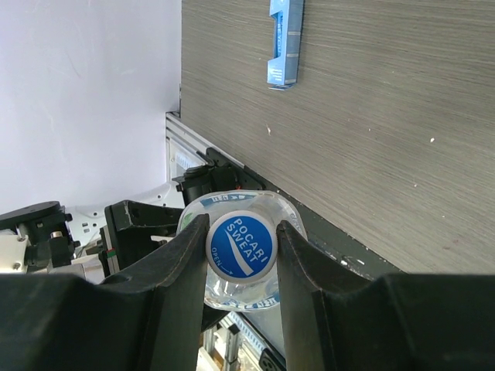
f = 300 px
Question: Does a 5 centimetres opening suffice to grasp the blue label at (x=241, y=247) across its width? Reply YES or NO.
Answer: YES

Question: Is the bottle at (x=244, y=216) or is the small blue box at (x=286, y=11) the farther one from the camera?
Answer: the small blue box

